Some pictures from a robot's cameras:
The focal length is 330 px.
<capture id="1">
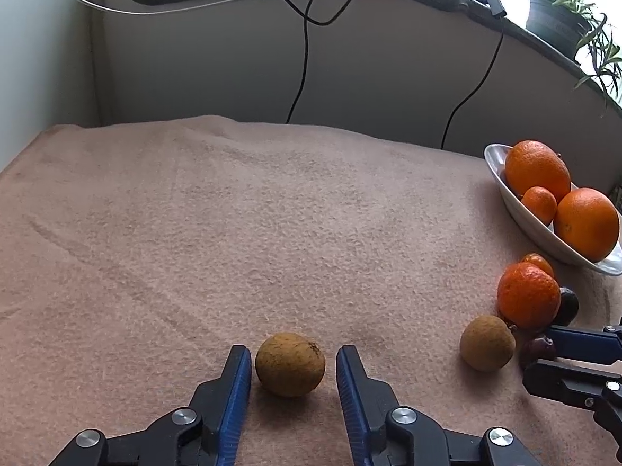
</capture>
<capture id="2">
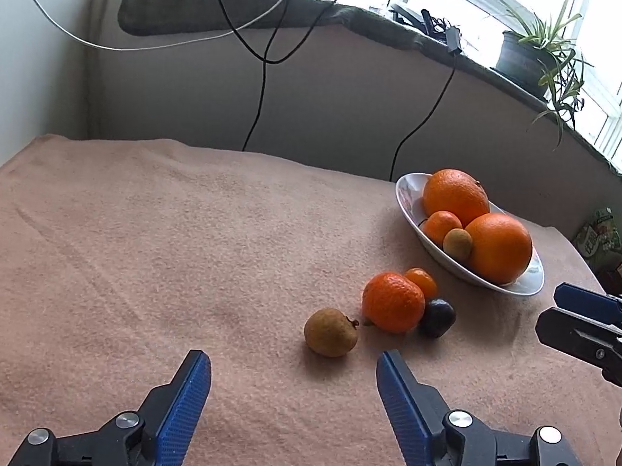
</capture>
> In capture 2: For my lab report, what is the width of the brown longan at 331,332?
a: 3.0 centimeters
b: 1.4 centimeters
a
